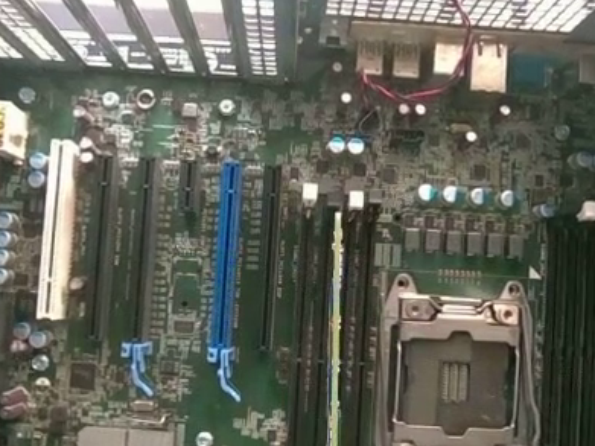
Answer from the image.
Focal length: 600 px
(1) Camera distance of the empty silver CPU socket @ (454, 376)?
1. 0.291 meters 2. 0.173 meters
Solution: 1.
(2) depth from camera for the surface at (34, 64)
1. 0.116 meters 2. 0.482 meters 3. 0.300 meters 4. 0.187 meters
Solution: 3.
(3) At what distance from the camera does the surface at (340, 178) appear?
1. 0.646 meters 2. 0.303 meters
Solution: 2.
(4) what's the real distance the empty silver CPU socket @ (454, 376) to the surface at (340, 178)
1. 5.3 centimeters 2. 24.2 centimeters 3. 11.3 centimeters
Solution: 3.
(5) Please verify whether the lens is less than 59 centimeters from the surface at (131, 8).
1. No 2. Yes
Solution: 2.
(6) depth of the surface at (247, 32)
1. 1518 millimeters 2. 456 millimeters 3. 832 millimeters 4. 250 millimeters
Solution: 4.
